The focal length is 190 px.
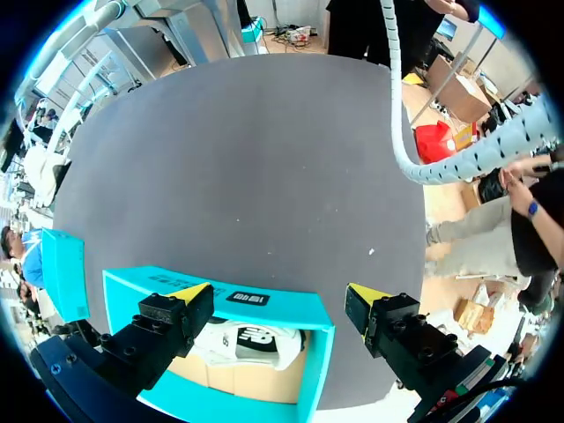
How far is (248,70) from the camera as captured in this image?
0.406 meters

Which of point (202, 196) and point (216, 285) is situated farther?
point (202, 196)

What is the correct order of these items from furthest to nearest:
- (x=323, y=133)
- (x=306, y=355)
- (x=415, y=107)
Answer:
(x=415, y=107) > (x=323, y=133) > (x=306, y=355)

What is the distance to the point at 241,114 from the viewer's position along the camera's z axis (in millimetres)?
379

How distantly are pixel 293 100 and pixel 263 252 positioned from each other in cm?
34.5

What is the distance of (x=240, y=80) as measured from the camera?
40.1 centimetres

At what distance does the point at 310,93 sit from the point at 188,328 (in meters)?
0.478

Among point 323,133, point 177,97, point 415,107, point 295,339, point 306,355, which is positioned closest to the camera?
point 295,339

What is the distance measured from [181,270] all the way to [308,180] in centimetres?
31.3

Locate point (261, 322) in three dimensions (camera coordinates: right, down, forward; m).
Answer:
(-0.020, 0.116, 0.177)

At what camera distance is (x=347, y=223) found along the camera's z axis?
12.76 inches

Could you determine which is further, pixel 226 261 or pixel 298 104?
pixel 298 104

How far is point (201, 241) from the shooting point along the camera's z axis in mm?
340

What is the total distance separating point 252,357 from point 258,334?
0.043 metres

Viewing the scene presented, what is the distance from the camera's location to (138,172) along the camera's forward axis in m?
0.383

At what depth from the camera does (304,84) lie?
0.383 meters

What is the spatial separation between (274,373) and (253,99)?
0.614m

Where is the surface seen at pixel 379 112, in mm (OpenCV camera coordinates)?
(242, -252, 356)

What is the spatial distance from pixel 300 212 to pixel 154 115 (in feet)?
1.714

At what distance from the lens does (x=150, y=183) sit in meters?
0.373

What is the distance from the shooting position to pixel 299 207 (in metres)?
0.335

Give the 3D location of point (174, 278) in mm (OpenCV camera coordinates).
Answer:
(-193, 113, 287)
